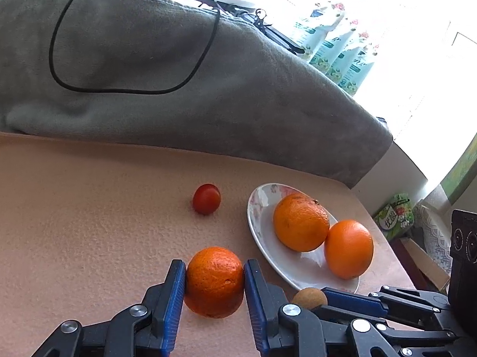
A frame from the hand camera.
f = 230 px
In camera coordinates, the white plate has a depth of 25.4cm.
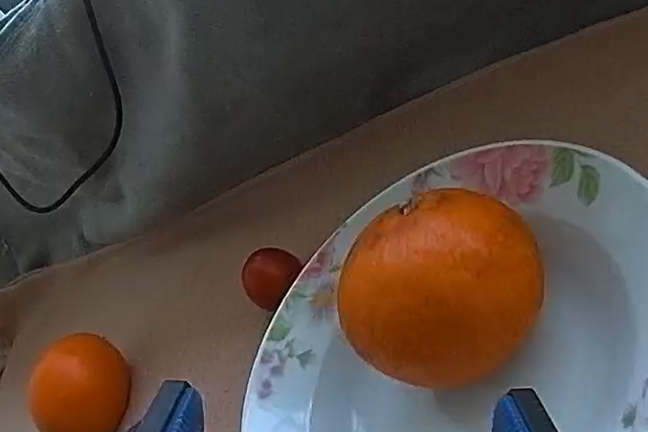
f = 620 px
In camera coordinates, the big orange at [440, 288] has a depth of 18.5cm.
